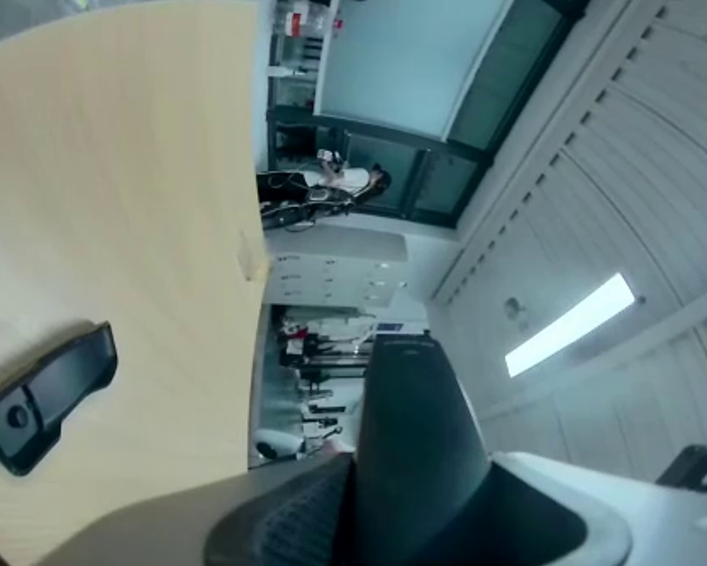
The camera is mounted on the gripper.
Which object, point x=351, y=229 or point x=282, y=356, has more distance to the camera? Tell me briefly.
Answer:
Comparing how far point x=351, y=229 and point x=282, y=356 are from the camera, the farther is point x=282, y=356.
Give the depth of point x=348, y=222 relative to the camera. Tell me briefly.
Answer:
Point x=348, y=222 appears at a camera distance of 8.6 feet.
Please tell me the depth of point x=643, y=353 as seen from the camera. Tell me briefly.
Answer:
Along the camera's viewing axis, point x=643, y=353 is 2.7 feet out.
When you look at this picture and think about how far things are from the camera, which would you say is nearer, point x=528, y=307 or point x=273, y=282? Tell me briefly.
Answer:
Looking at point x=528, y=307 and point x=273, y=282, what sits nearer the lens is point x=528, y=307.
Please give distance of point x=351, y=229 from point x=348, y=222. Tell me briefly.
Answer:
From point x=351, y=229 to point x=348, y=222 it is 0.4 feet.
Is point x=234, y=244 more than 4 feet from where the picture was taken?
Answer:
No
